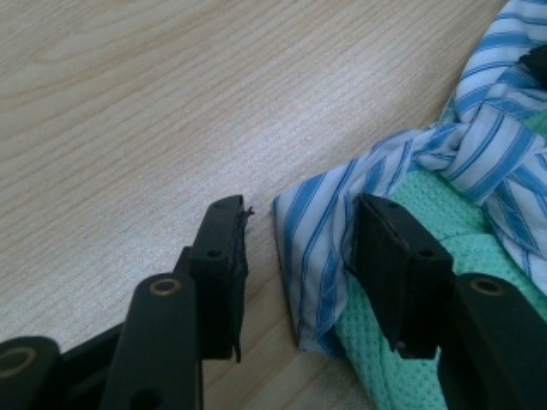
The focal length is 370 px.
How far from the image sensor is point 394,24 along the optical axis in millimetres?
132

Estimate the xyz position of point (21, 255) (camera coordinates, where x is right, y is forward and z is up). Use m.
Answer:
(-0.074, 0.105, -0.015)

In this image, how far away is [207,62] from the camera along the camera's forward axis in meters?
0.12

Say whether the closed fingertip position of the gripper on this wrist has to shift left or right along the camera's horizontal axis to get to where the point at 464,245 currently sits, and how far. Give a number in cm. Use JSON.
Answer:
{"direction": "right", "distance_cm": 4.7}

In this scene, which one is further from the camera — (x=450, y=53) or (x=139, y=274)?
(x=450, y=53)

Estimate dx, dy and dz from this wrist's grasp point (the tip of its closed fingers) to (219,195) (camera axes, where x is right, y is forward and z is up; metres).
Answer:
(-0.024, 0.002, 0.009)

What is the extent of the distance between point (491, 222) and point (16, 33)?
0.521 ft

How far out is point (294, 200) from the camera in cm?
10.5

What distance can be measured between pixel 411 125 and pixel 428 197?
29mm

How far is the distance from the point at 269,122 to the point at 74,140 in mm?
61

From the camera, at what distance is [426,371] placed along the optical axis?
0.09 meters

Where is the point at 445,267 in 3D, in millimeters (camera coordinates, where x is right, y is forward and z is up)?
(31, 67, -11)

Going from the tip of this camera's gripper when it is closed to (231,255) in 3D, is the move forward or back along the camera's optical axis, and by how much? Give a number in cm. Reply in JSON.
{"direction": "back", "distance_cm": 3.7}

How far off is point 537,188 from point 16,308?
0.15m

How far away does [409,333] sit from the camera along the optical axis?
72 mm

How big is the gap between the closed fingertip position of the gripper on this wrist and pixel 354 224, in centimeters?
2.5

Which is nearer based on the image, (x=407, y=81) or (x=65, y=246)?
(x=65, y=246)

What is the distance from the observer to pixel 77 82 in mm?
115

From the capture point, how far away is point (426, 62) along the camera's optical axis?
131mm

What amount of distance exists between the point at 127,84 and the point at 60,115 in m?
0.02

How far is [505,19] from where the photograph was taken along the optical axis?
0.384 ft

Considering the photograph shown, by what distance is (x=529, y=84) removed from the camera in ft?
0.39

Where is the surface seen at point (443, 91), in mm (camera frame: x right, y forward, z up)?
(59, 130, 40)

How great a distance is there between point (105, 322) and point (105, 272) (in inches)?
0.56
